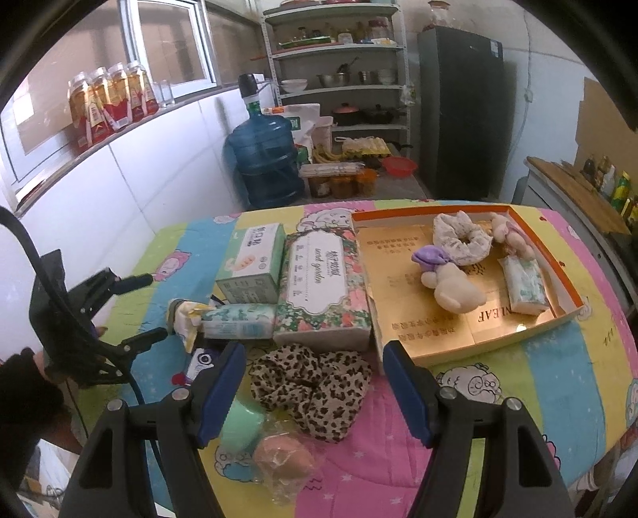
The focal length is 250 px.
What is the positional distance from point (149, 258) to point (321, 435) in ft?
1.556

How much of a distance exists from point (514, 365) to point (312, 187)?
100.2 cm

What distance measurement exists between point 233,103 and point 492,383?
128.7cm

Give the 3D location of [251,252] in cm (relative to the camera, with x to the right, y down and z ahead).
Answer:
(-7.2, -2.9, 26.8)

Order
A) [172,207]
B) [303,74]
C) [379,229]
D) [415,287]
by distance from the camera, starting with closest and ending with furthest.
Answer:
1. [415,287]
2. [379,229]
3. [172,207]
4. [303,74]

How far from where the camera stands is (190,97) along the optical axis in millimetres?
596

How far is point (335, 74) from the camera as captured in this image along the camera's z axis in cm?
142.4

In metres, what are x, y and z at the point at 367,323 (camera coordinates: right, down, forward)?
(0.045, 0.040, 0.209)

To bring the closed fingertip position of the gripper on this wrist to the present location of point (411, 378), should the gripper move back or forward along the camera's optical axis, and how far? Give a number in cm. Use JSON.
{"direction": "back", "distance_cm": 4.5}

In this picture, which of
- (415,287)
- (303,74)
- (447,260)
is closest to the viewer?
(447,260)

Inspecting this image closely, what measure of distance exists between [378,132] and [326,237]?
1.982 m

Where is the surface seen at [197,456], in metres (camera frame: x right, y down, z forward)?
(-0.035, 0.053, 0.051)

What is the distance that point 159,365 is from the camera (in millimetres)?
259

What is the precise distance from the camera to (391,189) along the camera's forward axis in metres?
1.015

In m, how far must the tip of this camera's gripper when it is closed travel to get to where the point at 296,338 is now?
0.086

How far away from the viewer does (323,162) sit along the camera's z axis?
1244 millimetres

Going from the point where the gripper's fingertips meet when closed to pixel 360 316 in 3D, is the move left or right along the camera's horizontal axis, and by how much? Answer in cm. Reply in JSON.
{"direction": "right", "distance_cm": 3.8}

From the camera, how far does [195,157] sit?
66.2 centimetres

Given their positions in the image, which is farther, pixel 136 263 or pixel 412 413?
pixel 136 263

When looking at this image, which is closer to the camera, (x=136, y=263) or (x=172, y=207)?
(x=136, y=263)

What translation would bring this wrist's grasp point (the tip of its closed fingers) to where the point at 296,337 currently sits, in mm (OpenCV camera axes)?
(-18, 16, 82)

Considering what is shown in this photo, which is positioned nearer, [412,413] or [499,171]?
[412,413]

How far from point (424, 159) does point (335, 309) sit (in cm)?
221.1

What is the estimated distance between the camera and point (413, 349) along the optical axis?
8.96 inches

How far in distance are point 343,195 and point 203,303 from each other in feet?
2.754

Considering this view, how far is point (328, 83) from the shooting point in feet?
4.850

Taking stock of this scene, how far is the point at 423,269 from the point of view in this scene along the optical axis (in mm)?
263
